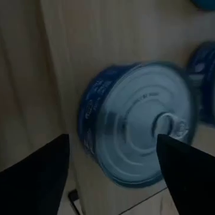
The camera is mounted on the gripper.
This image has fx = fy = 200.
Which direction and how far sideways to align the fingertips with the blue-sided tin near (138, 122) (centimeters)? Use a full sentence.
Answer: Measured sideways from the fingers, the position of the blue-sided tin near (138, 122) is 1.7 cm to the right.
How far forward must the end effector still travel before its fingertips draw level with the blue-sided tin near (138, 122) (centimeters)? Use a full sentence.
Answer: For the fingertips to be even with the blue-sided tin near (138, 122), the arm must advance 1.7 cm.
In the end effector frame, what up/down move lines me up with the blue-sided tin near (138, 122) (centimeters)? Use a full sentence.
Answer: From the hand camera's perspective, the blue-sided tin near (138, 122) is offset from the gripper centerline by 0.4 cm up.
